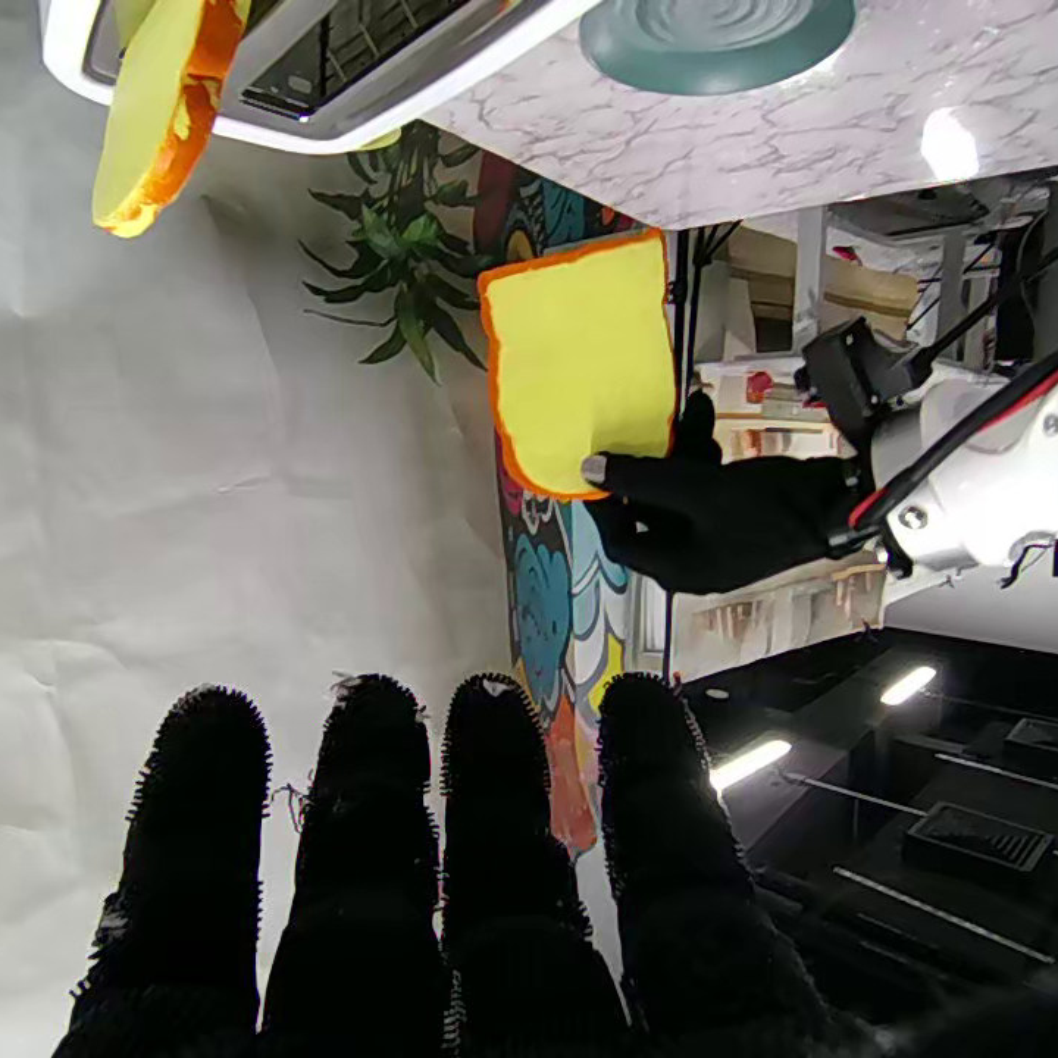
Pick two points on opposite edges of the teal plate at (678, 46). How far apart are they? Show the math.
Physical size ≈ 17.6 cm
Opposite edges: (582, 47), (838, 47)
Size in pixels = 838 - 582 = 256 px
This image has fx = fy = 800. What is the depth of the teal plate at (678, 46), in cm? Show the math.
Distance from the camera = focal length * physical size / size in pixels = 800 * 17.6 / 256 = 55.0 cm
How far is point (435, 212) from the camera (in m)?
1.151
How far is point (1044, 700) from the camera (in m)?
4.854
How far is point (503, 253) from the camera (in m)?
1.257
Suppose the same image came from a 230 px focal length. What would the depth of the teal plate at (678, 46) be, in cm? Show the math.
Distance from the camera = focal length * physical size / size in pixels = 230 * 17.6 / 256 = 15.8 cm
